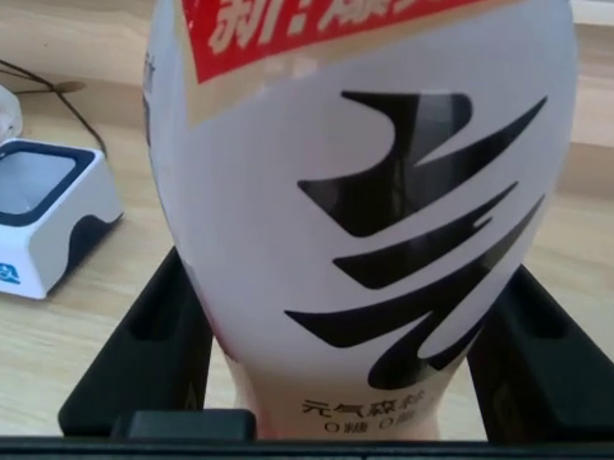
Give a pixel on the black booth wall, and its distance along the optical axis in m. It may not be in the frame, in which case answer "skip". skip
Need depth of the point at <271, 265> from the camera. 0.06 m
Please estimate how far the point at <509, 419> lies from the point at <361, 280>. 0.05 m
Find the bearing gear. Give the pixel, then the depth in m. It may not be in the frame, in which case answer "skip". skip
